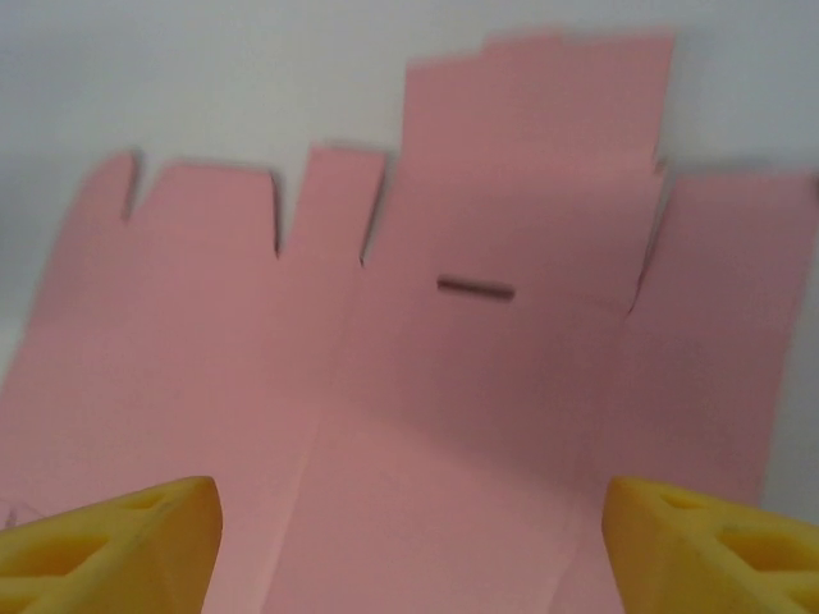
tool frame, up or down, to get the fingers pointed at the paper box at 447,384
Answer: down
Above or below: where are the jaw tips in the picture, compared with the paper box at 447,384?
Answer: Below
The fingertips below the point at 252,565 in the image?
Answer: Nope
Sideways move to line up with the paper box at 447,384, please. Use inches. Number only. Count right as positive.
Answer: 0.4
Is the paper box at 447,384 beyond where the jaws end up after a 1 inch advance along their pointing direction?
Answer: Yep
